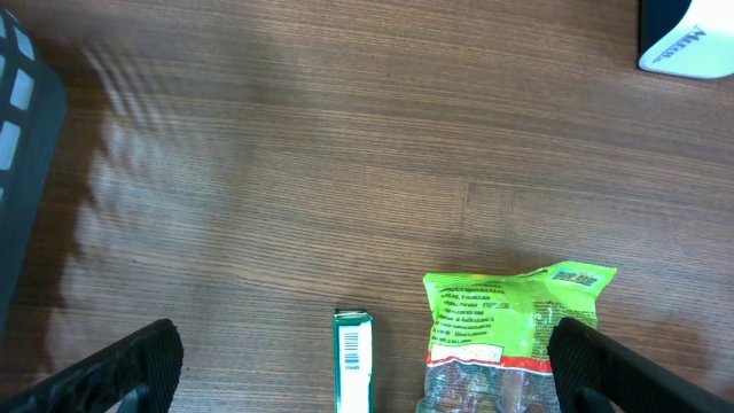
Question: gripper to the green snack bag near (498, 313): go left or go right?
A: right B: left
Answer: A

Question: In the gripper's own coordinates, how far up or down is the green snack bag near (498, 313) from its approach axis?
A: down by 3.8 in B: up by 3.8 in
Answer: A

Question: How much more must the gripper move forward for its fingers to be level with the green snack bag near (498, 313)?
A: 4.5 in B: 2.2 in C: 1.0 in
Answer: A

